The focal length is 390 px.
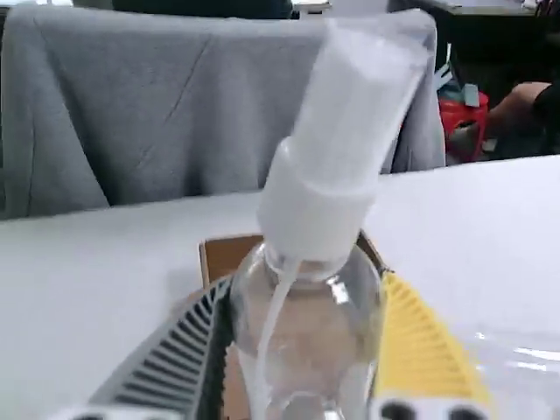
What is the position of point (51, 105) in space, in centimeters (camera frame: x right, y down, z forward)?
(-21.7, -10.0, 37.4)

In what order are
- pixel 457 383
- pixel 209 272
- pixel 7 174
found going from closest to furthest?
1. pixel 457 383
2. pixel 209 272
3. pixel 7 174

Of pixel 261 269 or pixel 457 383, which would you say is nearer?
pixel 457 383

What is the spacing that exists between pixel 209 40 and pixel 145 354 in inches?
13.80

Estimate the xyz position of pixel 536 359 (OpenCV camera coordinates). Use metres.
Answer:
(0.212, 0.122, 0.326)

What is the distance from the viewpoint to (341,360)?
9.6cm

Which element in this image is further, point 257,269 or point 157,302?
point 157,302

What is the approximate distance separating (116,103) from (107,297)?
185 millimetres

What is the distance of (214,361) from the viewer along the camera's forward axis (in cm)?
9.2

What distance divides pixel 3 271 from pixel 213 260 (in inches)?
7.93

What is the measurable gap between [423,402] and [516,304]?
363mm

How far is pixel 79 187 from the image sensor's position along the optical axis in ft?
1.396

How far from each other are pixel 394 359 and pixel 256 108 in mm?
373

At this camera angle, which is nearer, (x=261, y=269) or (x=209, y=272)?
(x=261, y=269)

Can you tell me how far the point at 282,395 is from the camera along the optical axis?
0.343 ft

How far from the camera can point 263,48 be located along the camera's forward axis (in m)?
0.394

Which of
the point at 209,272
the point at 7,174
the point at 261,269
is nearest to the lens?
the point at 261,269

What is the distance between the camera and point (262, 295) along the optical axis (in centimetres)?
9.8

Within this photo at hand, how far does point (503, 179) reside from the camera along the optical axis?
1.826 ft

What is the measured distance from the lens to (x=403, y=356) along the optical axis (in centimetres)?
8.4

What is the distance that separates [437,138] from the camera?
1.817 ft

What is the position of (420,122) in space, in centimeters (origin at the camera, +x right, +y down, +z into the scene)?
(18.4, -11.6, 52.1)

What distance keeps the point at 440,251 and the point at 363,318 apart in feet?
1.194
